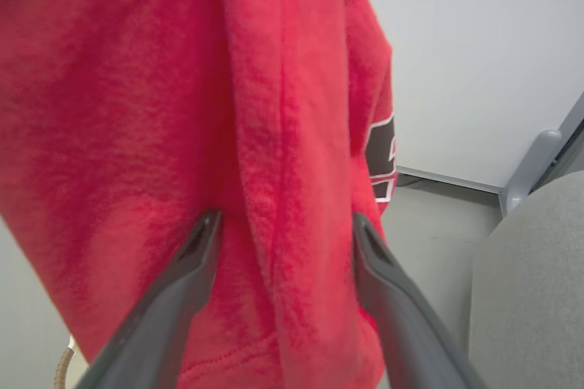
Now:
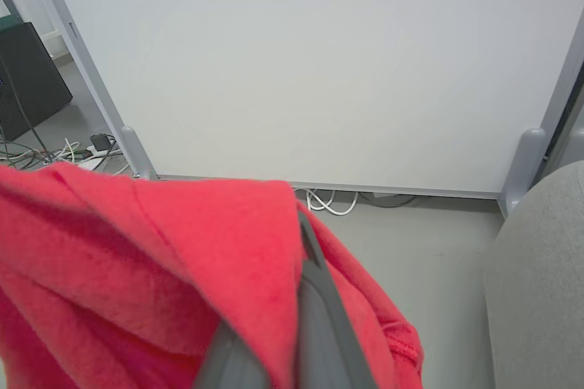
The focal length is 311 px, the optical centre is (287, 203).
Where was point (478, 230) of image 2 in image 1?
[474, 221]
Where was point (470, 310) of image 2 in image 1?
[453, 294]
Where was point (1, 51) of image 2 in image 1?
out of view
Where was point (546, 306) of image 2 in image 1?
[535, 299]
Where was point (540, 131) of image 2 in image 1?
[557, 134]
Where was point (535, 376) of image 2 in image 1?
[510, 360]
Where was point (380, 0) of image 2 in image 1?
out of view
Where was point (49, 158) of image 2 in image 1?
hidden
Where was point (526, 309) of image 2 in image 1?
[513, 300]
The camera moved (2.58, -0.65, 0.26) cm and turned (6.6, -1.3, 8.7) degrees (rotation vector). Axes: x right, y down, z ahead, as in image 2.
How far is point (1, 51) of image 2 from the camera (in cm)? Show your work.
Match in image 1: out of view, so can't triangulate
Depth by eye ≈ 145.1 cm
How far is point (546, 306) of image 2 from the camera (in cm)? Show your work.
Match in image 1: (535, 299)
Lens distortion: too large to triangulate
Depth by eye ≈ 29.1 cm
